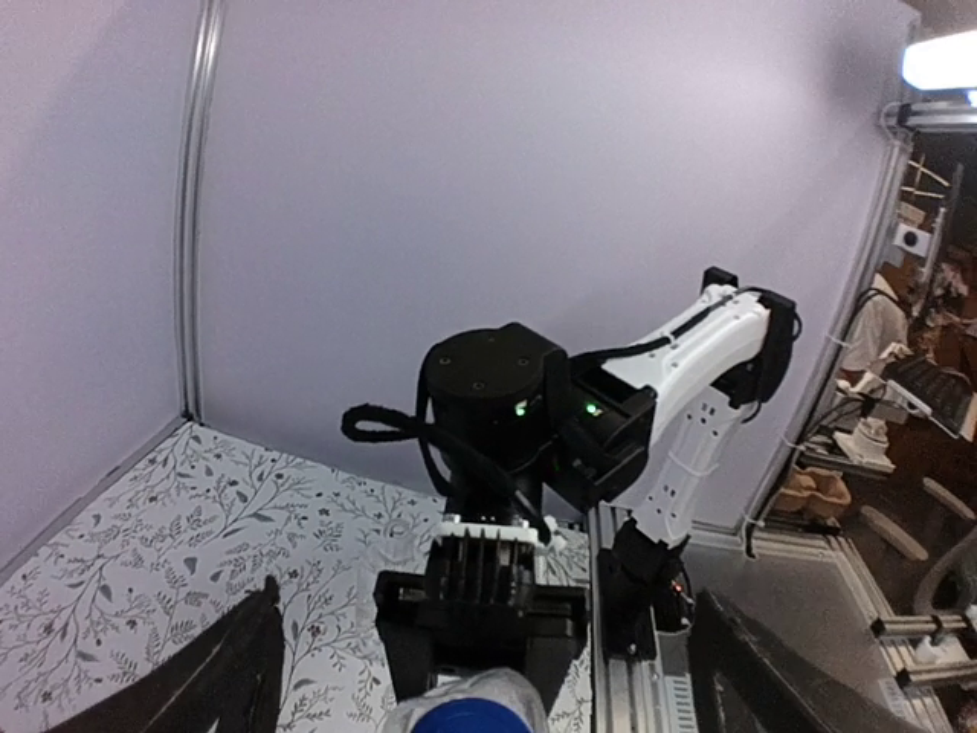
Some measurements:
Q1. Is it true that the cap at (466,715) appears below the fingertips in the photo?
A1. Yes.

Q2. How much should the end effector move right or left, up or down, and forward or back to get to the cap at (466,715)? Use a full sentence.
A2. The arm brings its fingertips to the cap at (466,715) by translating the gripper 0.2 in left, 1.2 in down and 0.2 in back.

